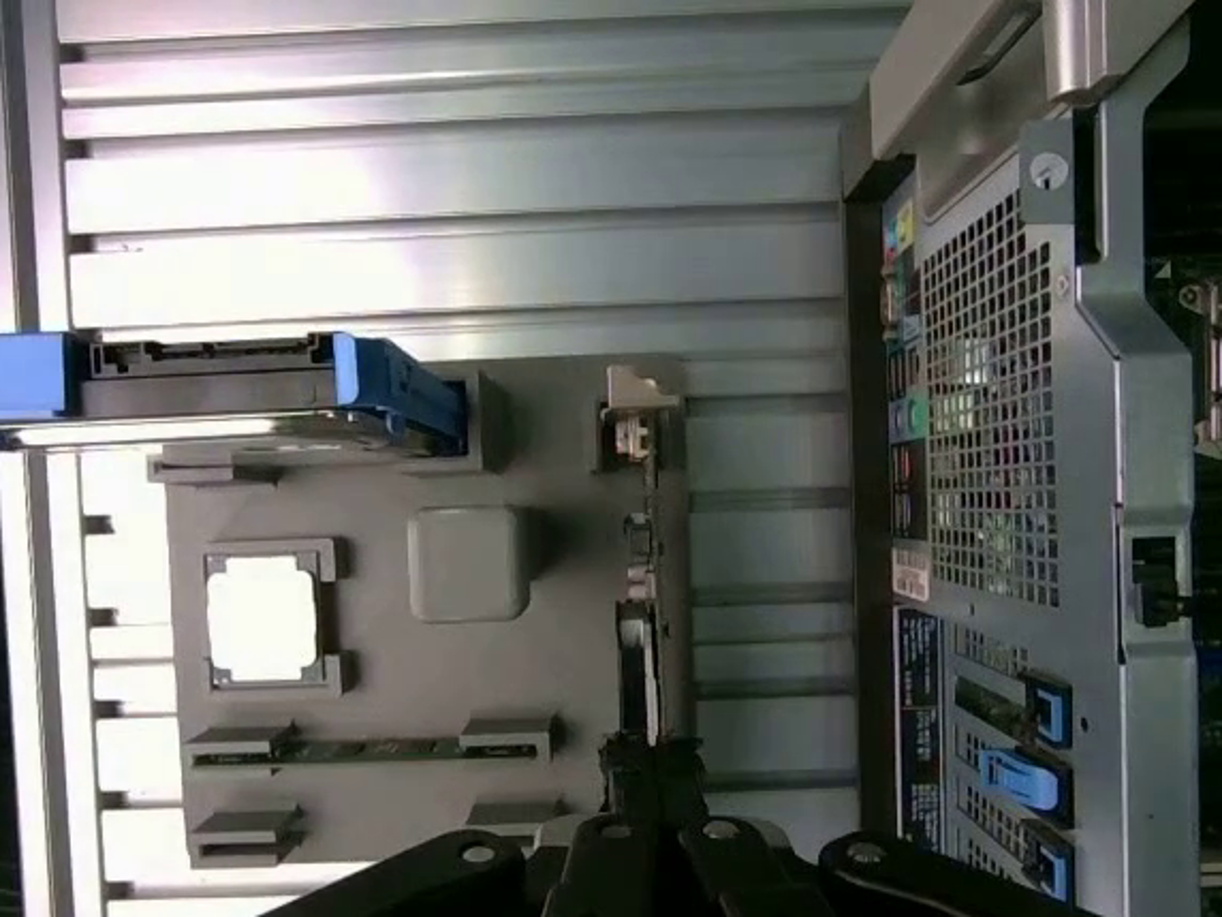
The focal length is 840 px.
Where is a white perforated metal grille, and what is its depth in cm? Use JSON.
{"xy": [988, 300], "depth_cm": 24.4}
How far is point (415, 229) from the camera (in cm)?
35.4
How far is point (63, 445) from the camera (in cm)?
21.6
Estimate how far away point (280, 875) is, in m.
0.364
